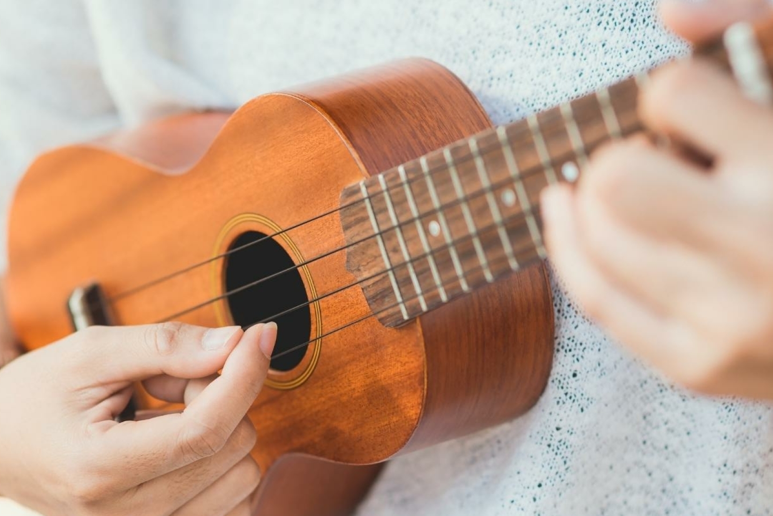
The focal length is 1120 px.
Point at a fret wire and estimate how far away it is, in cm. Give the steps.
Pixel: (384, 250)
Opposite edges: (361, 181), (405, 318)
Apparent size = sqrt((405 - 361)^2 + (318 - 181)^2) = 144 px
True size ≈ 4.0 cm
Depth = focal length * true size / apparent size = 1120 * 4.0 / 144 = 31.1 cm
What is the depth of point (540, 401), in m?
0.362
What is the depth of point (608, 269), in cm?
25.0
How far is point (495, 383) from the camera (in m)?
0.341
